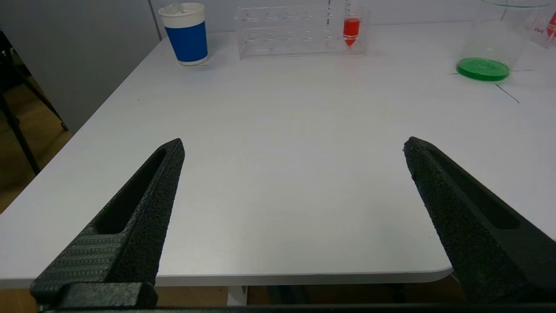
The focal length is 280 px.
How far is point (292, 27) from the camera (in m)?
0.572
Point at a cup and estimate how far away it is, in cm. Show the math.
Pixel: (182, 15)
Edge pixels: (168, 35), (206, 32)
Apparent size = √((206 − 168)² + (35 − 32)²) = 38 px
True size ≈ 6.6 cm
Depth = focal length × true size ÷ apparent size = 280 × 6.6 ÷ 38 = 48.6 cm
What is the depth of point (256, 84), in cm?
45.3
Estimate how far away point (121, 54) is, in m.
0.778
